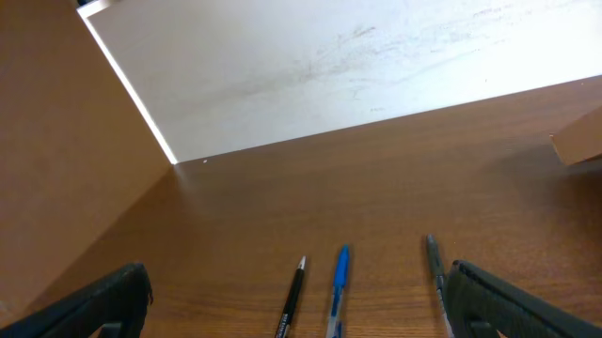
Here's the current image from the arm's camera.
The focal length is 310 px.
how far to strafe and how far to raise or lower to aim at the dark pen @ x=285, y=322
Use inches. Answer: Left by 0.6in, down by 7.0in
how far to strafe and how far to raise or lower to aim at the blue pen @ x=333, y=320
Use inches. Answer: Right by 1.1in, down by 6.4in
Work out how far the blue pen @ x=333, y=320 is from the camera's viewpoint. Use inches. Answer: About 10.5in
How far away along the pointing direction is the dark pen @ x=285, y=322 from the gripper fingertips? Use inches. Answer: About 4.7in
